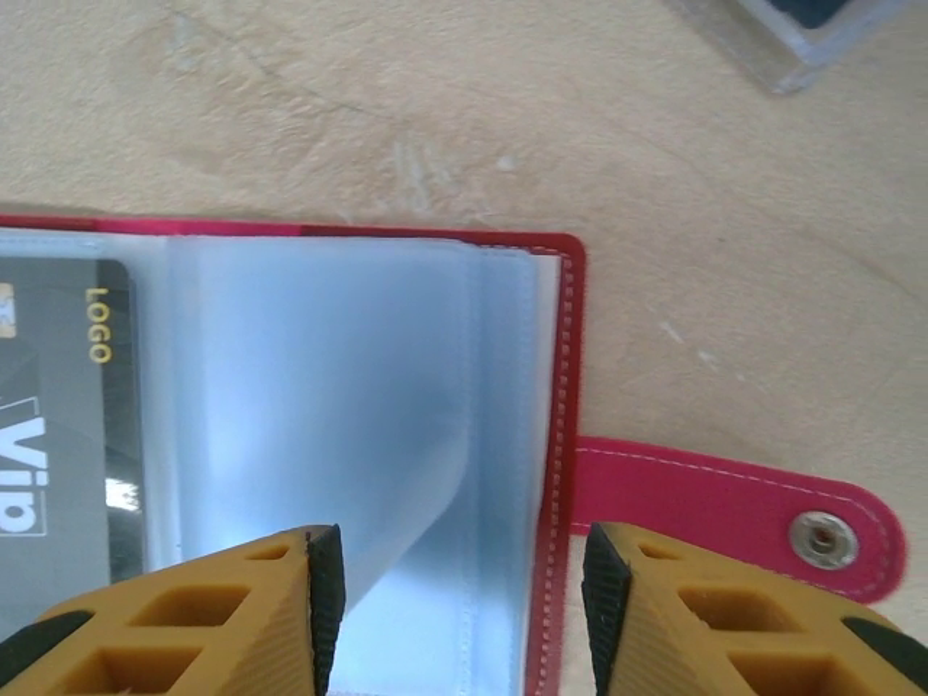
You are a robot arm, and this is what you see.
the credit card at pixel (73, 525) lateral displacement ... 8 centimeters left
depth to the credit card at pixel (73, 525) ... 12 centimeters
